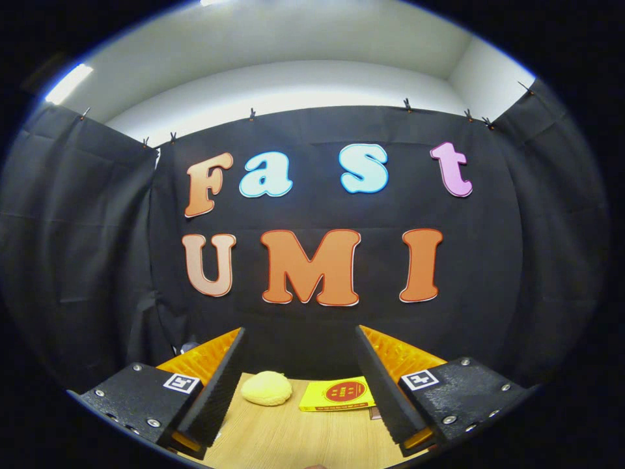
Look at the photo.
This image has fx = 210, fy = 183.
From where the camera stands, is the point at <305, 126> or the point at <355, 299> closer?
Depth-wise, of the point at <305, 126> and the point at <355, 299>, the nearer is the point at <355, 299>.
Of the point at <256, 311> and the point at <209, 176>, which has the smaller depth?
For the point at <256, 311> versus the point at <209, 176>, closer to the camera is the point at <256, 311>.
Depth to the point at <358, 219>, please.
The camera sees the point at <358, 219> at a depth of 74.1 cm.
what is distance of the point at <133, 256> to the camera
The photo places the point at <133, 256> at a depth of 83.1 cm.
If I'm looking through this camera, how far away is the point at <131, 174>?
The photo places the point at <131, 174> at a depth of 89.9 cm.
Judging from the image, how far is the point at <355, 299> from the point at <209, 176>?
Measured in 3D, the distance from the point at <355, 299> to the point at <209, 176> is 90.3 cm.
